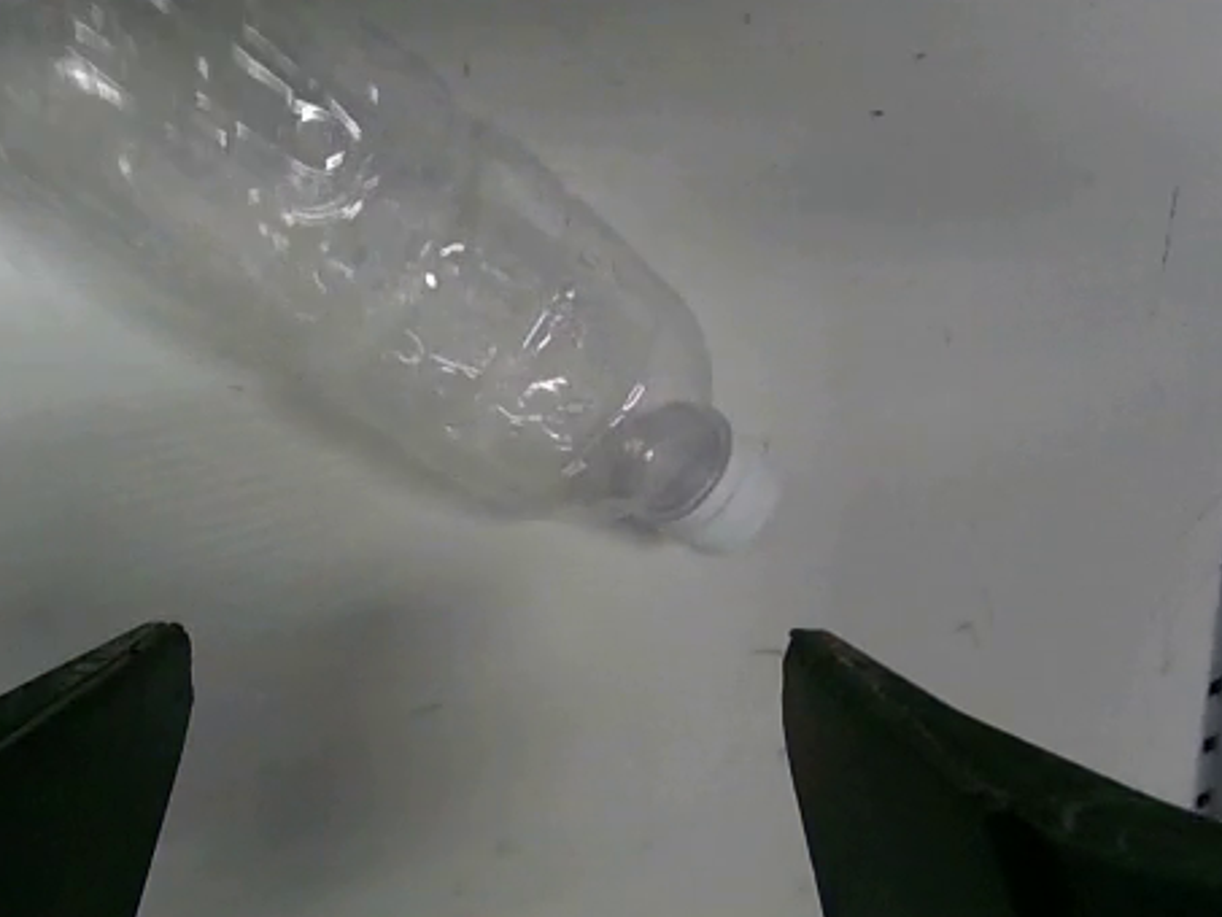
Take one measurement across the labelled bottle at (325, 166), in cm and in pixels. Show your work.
Real span ≈ 7.5 cm
Endpoints: (210, 327), (405, 56)
Apparent span = √((405 - 210)² + (327 - 56)²) = 334 px
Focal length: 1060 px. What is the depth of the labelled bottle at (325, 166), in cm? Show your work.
Depth = focal length × real span / apparent span = 1060 × 7.5 / 334 = 23.8 cm
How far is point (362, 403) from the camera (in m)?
0.252
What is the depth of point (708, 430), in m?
0.299
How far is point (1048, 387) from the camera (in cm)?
35.8
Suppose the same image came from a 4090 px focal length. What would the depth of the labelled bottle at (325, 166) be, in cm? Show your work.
Depth = focal length × real span / apparent span = 4090 × 7.5 / 334 = 91.8 cm
